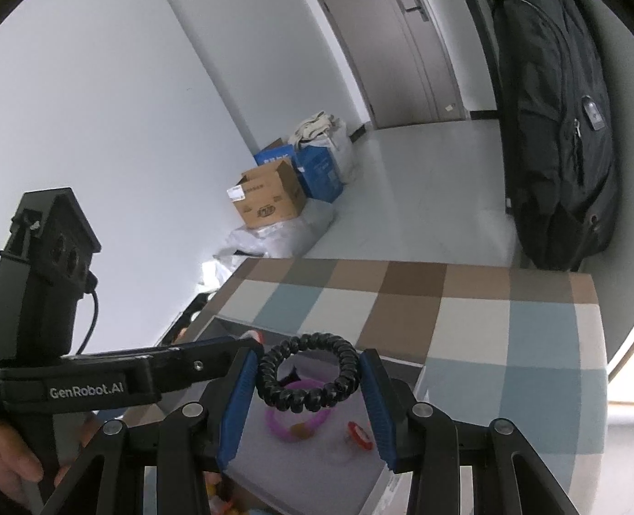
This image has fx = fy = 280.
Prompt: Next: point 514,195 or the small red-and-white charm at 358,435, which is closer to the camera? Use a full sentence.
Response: For point 514,195 versus the small red-and-white charm at 358,435, closer to the camera is the small red-and-white charm at 358,435.

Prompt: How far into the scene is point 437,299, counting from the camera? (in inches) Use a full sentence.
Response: Seen from the camera, point 437,299 lies at a depth of 9.2 inches.

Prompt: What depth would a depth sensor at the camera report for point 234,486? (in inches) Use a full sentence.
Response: The distance between the lens and point 234,486 is 6.1 inches.

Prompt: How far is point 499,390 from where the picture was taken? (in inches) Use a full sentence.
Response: The range from the camera to point 499,390 is 5.8 inches.

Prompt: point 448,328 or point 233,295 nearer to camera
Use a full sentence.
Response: Of the two, point 448,328 and point 233,295, the one nearest the camera is point 448,328.

